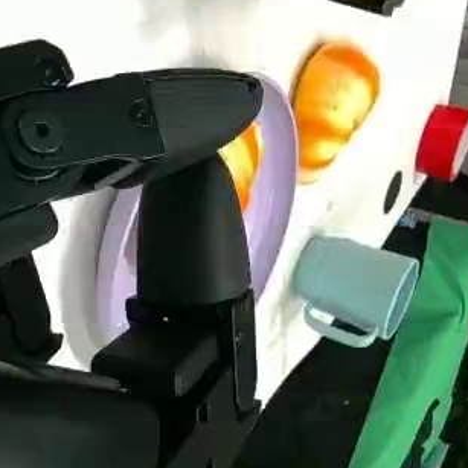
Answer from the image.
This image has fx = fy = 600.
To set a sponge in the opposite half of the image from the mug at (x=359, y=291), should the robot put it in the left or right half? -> left
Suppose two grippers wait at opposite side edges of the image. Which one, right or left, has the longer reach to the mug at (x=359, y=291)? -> left
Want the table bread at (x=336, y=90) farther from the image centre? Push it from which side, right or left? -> left
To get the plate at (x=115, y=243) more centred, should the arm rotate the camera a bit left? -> yes
